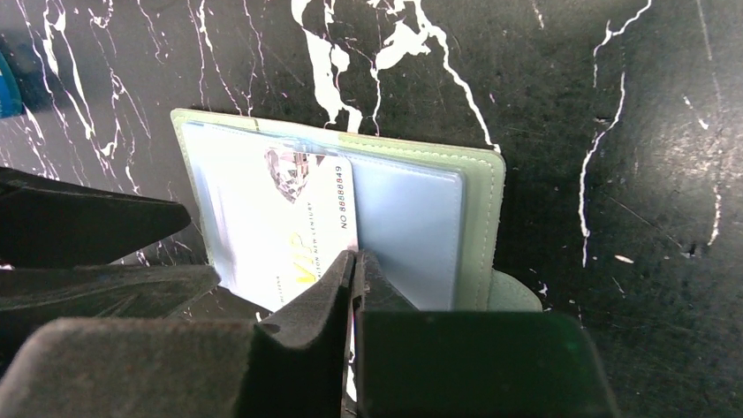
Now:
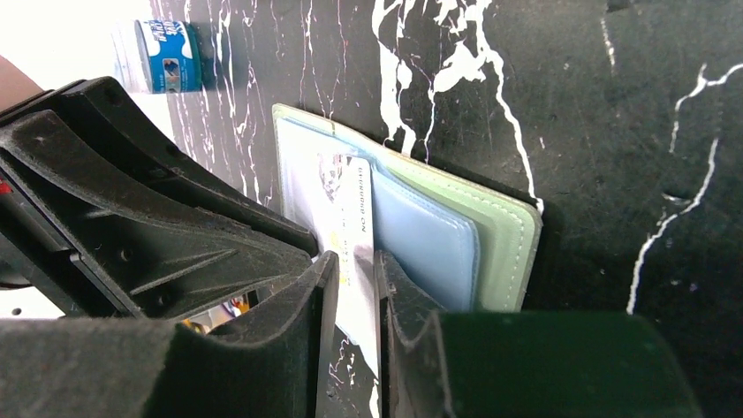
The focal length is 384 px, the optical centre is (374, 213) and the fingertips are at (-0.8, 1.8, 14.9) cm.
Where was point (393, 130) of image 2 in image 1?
[334, 113]
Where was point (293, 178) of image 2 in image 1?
[214, 185]
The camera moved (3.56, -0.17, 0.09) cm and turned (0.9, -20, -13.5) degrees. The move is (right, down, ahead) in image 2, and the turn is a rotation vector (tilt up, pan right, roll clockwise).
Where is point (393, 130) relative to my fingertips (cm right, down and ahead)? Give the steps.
In image 1: (334, 113)
Lens distortion: small
With the camera's turn undone = (334, 113) rotated by (-0.9, 20, 13.5) degrees = (494, 125)
Disparity in x = 494 - 393 = 101 px
Pixels from centre = 494 - 374 = 120 px
Depth = (focal length * move right - pixels from centre * move ahead) / disparity = (384 * 3.56 - 120 * 0.09) / 101 = (1367.04 - 10.8) / 101 = 1356.24 / 101 = 13.4 cm
Right of the camera = (x - centre x) * depth / focal length = (393 - 374) * 13.4 / 384 = 0.7 cm
Down from the camera = (y - centre y) * depth / focal length = (130 - 213) * 13.4 / 384 = -2.9 cm
From the fingertips = (right, down, depth) - fingertips = (0.7, -2.9, 13.4) - (-0.8, 1.8, 14.9) = (1.5, -4.7, -1.5) cm
Between the fingers? no
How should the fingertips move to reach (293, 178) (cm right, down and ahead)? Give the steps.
In image 1: (214, 185)
Lens distortion: small
With the camera's turn undone = (214, 185) rotated by (-0.9, 20, 13.5) degrees = (365, 174)
Disparity in x = 365 - 293 = 72 px
Pixels from centre = 365 - 374 = -9 px
Depth = (focal length * move right - pixels from centre * move ahead) / disparity = (384 * 3.56 - (-9) * 0.09) / 72 = (1367.04 - (-0.81)) / 72 = 1367.85 / 72 = 19.0 cm
Right of the camera = (x - centre x) * depth / focal length = (293 - 374) * 19.0 / 384 = -4.0 cm
Down from the camera = (y - centre y) * depth / focal length = (178 - 213) * 19.0 / 384 = -1.7 cm
From the fingertips = (right, down, depth) - fingertips = (-4.0, -1.7, 19.0) - (-0.8, 1.8, 14.9) = (-3.2, -3.5, 4.1) cm
Between the fingers? no
